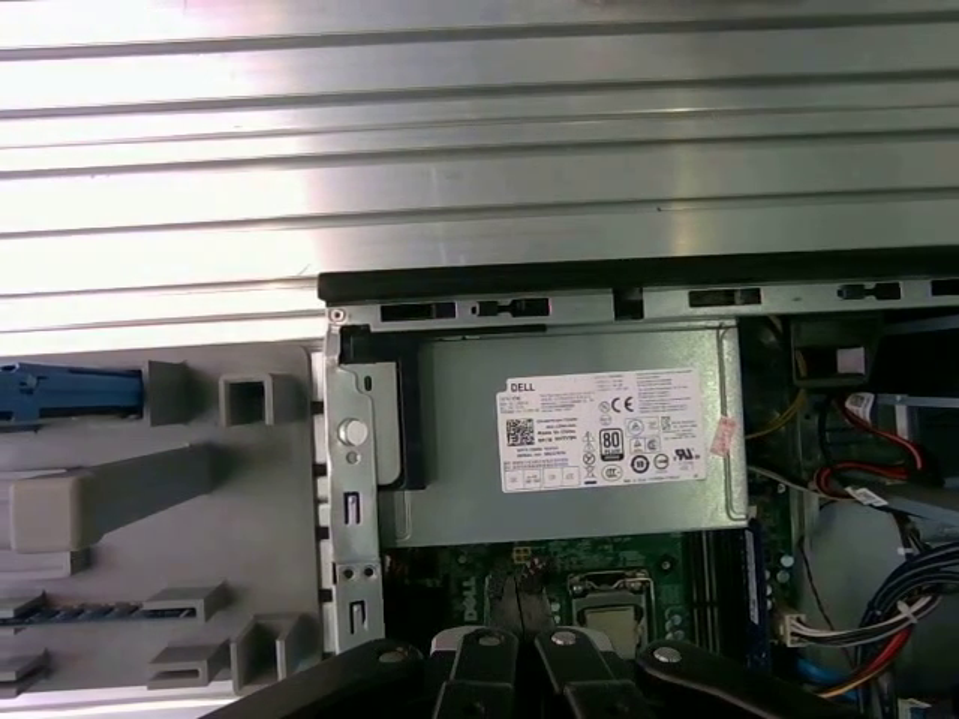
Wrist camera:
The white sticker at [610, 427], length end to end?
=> That's around 3.0in.
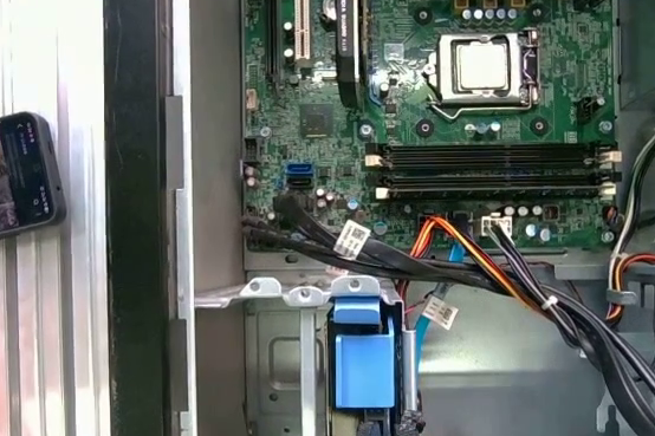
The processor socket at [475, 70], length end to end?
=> That's around 2.9in.
